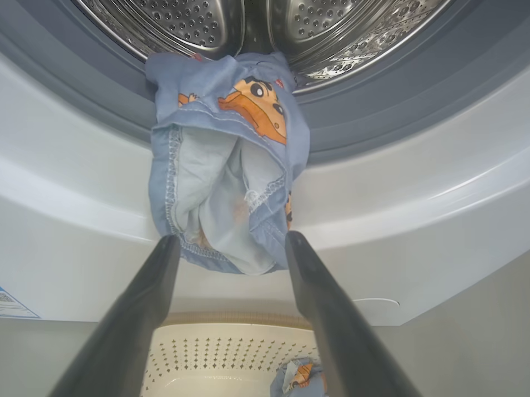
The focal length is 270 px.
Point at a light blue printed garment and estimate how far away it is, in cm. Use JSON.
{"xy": [229, 131], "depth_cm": 13.6}
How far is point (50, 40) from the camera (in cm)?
13.1
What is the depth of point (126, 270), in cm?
25.4
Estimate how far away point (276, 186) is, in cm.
15.9
